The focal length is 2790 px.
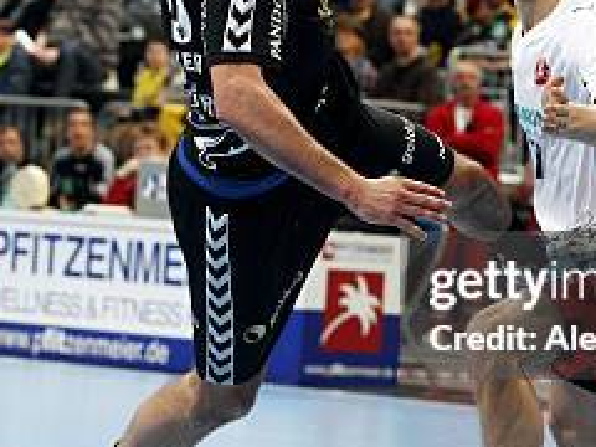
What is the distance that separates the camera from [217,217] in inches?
300

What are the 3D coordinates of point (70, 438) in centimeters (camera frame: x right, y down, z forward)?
(-109, 103, 1342)

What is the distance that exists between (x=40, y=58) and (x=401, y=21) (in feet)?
11.3

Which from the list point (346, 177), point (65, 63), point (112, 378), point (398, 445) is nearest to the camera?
point (346, 177)

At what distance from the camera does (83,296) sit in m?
18.3

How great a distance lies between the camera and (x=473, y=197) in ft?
26.1

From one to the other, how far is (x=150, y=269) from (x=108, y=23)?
4.03m

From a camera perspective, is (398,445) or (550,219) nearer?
(550,219)

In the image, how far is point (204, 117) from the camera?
758cm

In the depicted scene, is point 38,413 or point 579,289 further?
point 38,413

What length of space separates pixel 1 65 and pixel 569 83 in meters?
13.5

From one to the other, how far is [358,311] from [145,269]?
1.45 meters

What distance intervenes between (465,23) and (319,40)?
12.4 m

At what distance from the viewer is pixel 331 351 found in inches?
692

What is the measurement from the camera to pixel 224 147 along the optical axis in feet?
24.8

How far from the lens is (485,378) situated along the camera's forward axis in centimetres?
810

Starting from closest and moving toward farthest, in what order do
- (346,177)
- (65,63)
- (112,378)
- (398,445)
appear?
(346,177) → (398,445) → (112,378) → (65,63)

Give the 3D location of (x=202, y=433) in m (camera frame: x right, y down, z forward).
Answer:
(-0.26, 0.58, 7.73)

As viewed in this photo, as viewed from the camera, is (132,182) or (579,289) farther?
(132,182)

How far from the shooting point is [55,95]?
21.0 metres

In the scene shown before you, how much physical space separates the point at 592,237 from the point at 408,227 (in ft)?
3.77

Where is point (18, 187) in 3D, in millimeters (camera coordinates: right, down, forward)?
(-1943, -250, 19385)

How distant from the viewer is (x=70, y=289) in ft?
60.3
